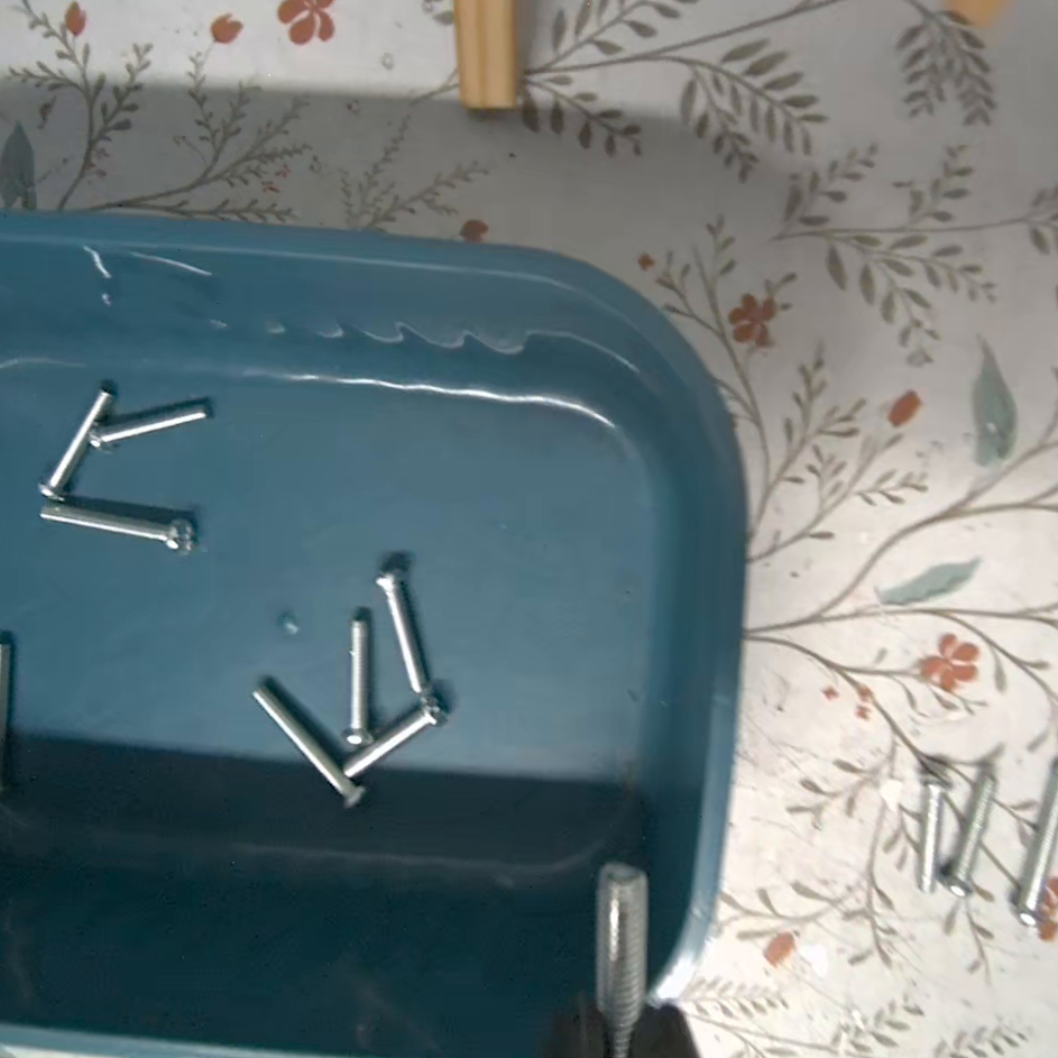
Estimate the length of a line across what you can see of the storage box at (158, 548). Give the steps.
Actual size ≈ 16.3 cm
Edge pixels: (118, 1048), (185, 225)
Apparent size = √((185 - 118)² + (1048 - 225)²) = 826 px
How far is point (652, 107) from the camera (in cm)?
20.7
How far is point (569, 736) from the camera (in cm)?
22.2
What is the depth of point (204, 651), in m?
0.22
